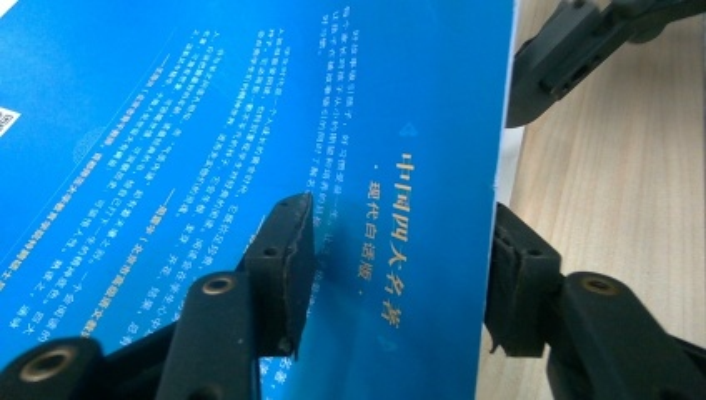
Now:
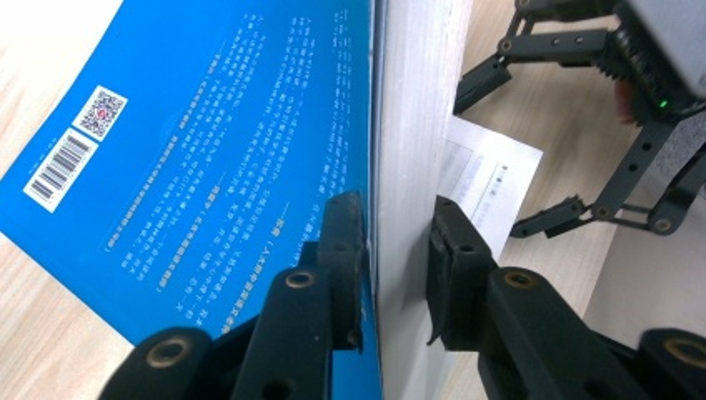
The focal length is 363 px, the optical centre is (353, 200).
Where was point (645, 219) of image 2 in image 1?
moved
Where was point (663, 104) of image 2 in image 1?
out of view
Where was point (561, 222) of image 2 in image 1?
moved
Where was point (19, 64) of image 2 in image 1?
out of view
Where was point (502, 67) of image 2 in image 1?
moved
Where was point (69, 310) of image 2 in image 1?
out of view
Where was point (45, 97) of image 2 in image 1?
out of view
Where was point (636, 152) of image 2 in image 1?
moved
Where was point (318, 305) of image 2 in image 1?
on the gripper
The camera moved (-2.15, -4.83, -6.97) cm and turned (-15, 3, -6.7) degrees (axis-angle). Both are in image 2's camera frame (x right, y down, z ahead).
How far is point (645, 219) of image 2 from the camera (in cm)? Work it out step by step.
Match in image 1: it moved, so can't triangulate
Depth ≈ 16.6 cm
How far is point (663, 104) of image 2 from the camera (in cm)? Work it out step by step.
Match in image 1: out of view, so can't triangulate
Depth ≈ 15.4 cm
